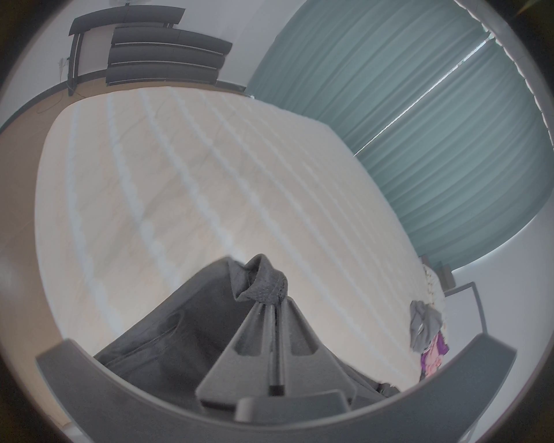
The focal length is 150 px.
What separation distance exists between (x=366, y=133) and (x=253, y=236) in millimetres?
1535

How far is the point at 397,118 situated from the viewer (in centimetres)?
91.1

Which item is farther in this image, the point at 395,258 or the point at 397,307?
the point at 395,258

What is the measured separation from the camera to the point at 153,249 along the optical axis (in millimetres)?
130

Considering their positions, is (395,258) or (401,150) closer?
(395,258)

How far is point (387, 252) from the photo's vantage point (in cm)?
50.2

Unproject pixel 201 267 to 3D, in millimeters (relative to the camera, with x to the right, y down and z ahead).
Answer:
(-85, 51, 154)

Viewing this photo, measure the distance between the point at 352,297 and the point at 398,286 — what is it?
351mm

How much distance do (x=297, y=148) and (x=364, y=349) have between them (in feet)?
1.825

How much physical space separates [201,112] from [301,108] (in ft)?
5.148

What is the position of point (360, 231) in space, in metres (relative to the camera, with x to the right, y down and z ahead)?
(0.257, 0.028, 0.422)

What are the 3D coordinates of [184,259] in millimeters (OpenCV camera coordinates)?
(-102, 41, 147)

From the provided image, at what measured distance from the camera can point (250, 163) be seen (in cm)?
27.8

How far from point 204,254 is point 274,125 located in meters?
0.460

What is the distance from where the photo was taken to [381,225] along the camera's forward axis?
597 mm

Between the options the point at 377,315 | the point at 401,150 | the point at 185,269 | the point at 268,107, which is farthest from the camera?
the point at 401,150

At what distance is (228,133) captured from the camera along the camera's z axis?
0.936ft

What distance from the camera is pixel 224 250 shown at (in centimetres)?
17.8

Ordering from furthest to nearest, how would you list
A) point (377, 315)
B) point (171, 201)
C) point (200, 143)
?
point (377, 315), point (200, 143), point (171, 201)

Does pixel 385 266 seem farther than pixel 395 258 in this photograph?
No

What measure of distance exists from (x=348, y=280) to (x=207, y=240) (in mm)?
277

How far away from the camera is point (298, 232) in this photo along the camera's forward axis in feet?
0.872

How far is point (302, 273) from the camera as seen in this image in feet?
0.750
